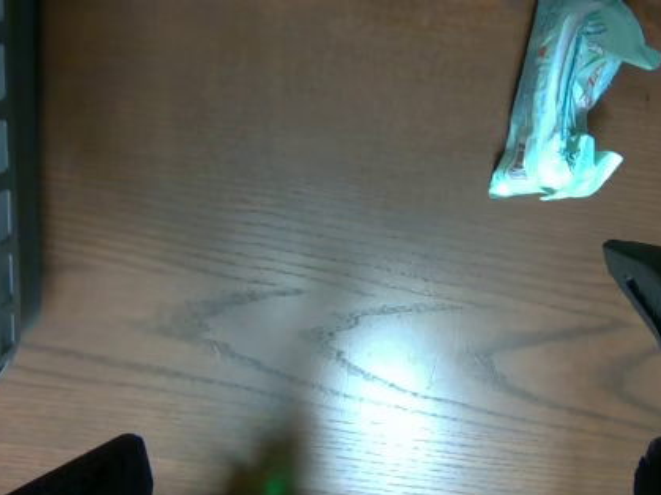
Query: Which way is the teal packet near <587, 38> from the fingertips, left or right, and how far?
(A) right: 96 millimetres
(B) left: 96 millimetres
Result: (A)
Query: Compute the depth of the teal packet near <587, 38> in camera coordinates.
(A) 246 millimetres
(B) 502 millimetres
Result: (A)
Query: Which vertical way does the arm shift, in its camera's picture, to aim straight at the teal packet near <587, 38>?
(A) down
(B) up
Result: (B)
